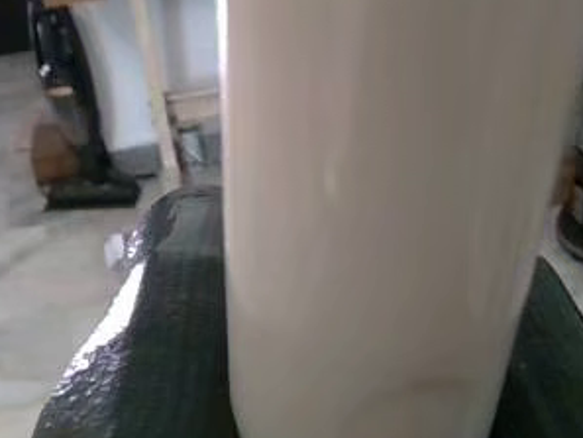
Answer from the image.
- Tell me the distance from the viewpoint to point <50, 435>. Measure in inches. Just the number.
= 2.4
- Estimate how far from the lens point <509, 0> is. Measure in inches. Just the number.
= 2.2
- Give me the depth of point <97, 348>. Measure in inches. Just the number.
= 2.6
- What's the range from the camera to point <228, 372> in inches? Just the number.
= 2.5
